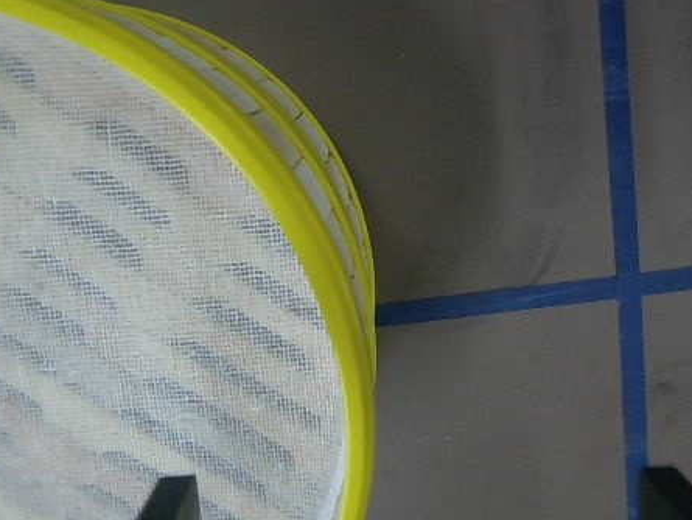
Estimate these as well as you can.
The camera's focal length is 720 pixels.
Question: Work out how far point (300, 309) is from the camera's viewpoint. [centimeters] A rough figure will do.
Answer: roughly 21 cm

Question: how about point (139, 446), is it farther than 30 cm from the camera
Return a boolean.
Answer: false

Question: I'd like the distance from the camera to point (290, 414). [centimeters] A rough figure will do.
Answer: roughly 21 cm

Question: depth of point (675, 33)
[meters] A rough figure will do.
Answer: roughly 0.27 m

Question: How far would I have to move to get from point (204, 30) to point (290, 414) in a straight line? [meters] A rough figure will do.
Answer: roughly 0.15 m

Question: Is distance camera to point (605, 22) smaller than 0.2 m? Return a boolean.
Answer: false

